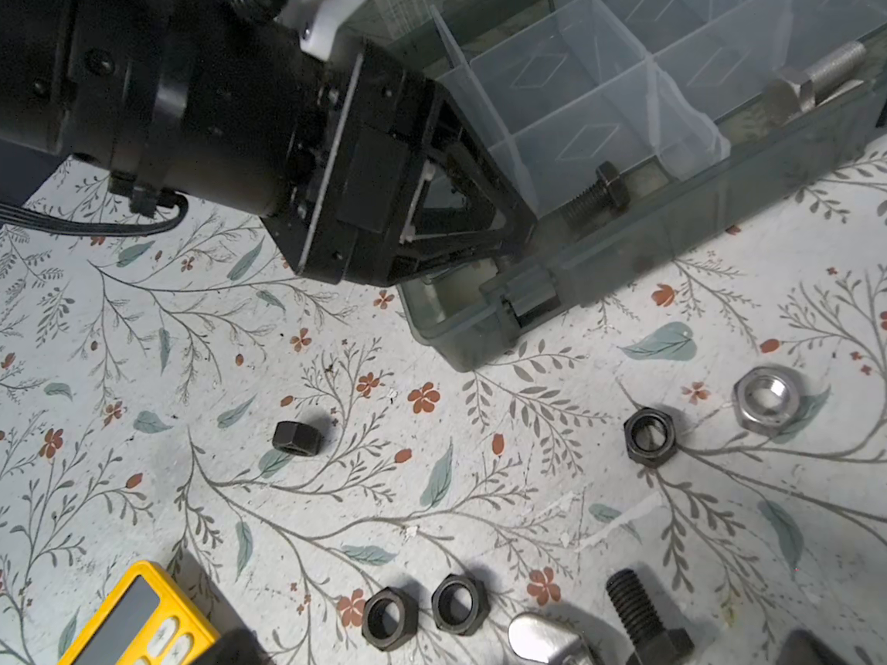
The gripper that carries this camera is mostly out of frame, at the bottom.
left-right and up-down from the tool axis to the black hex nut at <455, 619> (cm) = left by 2, down by 10
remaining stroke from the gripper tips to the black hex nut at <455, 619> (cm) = 9
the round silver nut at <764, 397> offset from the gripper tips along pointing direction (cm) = 13
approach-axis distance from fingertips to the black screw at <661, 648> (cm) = 5
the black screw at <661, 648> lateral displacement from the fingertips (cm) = right by 5
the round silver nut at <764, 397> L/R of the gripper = right
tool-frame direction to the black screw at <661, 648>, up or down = down
